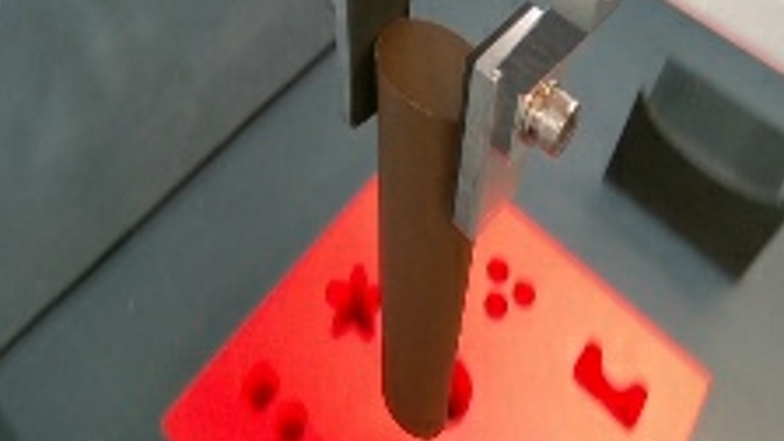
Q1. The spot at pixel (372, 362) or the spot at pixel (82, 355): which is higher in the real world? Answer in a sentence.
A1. It's the spot at pixel (372, 362).

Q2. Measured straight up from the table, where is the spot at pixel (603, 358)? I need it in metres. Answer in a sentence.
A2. It's 0.049 meters up.

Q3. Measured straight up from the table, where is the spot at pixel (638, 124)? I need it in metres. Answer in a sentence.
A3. It's 0.052 meters up.

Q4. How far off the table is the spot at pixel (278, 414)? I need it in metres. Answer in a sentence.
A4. Its height is 0.048 meters.

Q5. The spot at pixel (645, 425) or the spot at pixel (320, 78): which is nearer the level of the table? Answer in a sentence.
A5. It's the spot at pixel (320, 78).

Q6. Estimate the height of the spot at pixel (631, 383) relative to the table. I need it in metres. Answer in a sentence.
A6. Its height is 0.048 meters.

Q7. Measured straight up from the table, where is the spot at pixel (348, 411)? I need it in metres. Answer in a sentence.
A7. Its height is 0.049 meters.

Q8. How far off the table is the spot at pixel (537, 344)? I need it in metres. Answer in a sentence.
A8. Its height is 0.049 meters.

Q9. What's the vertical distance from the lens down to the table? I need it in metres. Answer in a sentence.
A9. The camera is at 0.343 meters.

